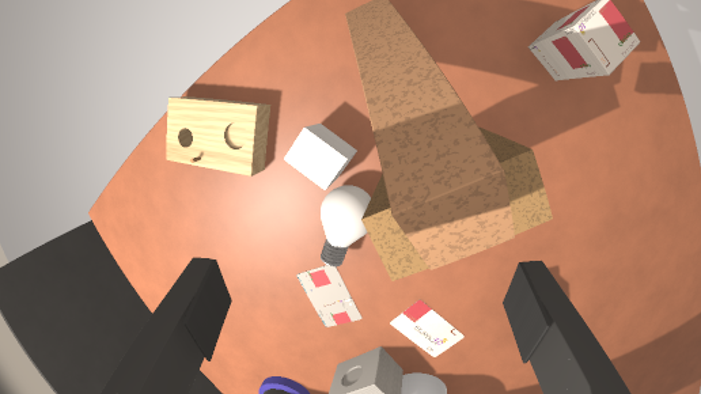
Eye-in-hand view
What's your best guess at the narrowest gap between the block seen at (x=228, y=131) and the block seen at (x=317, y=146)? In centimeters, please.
~4.3 cm
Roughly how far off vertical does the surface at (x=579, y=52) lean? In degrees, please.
~0 deg
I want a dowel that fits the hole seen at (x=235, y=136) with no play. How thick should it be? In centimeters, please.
~2.9 cm
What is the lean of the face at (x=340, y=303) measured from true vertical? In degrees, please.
~90 deg
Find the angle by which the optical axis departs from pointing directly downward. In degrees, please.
~20 deg
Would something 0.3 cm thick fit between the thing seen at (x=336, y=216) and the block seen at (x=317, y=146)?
yes
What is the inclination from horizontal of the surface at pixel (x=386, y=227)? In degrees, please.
~0 deg
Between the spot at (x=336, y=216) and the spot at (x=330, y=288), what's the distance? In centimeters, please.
~12.9 cm
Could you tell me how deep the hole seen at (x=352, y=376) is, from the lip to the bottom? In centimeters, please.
~0.3 cm
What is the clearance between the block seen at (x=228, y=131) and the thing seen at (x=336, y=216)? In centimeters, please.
~8.1 cm
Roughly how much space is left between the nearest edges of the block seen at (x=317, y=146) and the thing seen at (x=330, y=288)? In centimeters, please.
~10.4 cm
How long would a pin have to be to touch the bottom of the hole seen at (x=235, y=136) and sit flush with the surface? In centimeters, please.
~0.6 cm
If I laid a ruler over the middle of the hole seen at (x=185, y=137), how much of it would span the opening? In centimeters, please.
~2.3 cm
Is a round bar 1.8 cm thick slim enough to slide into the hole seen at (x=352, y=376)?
yes
